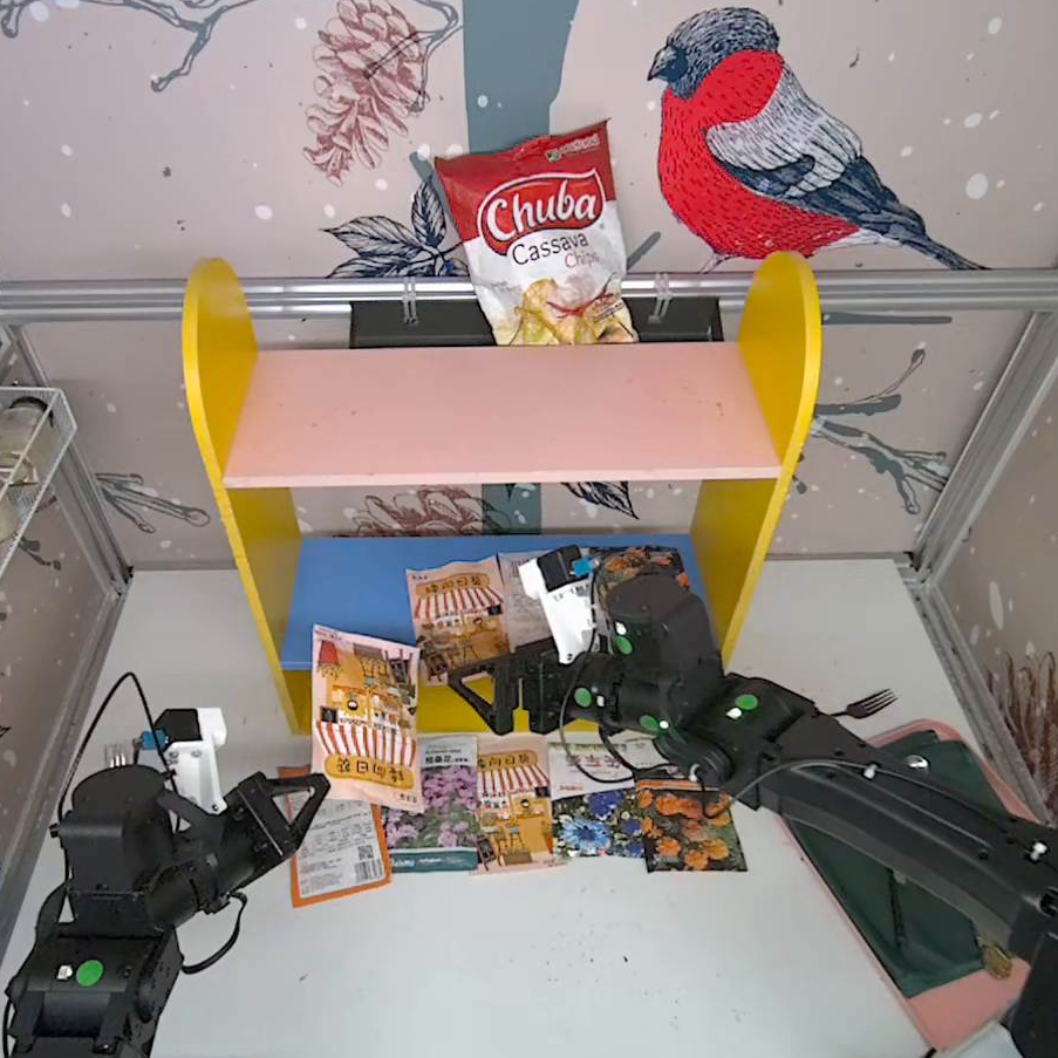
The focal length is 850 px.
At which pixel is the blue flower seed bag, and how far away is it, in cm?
(575, 834), 95.5 cm
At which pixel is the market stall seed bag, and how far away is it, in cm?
(514, 801), 98.6 cm
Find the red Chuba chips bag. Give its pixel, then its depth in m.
(547, 254), 0.845 m
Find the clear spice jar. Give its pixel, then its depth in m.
(12, 456), 0.847 m
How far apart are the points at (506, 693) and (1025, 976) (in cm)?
37.4
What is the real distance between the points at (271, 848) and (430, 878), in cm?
34.0
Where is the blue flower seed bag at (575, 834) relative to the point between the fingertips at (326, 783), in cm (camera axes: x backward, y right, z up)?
-22.3, 24.0, -9.7
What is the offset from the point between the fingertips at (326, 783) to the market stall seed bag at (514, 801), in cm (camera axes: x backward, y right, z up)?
-25.4, 17.3, -6.6
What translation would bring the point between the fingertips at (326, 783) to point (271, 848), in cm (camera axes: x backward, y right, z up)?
10.2, -2.2, -3.1
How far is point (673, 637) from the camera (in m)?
0.585
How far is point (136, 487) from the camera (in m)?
1.185
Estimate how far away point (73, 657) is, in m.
1.184
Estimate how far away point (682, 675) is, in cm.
60.1
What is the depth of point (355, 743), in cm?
76.6
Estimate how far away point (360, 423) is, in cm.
79.6
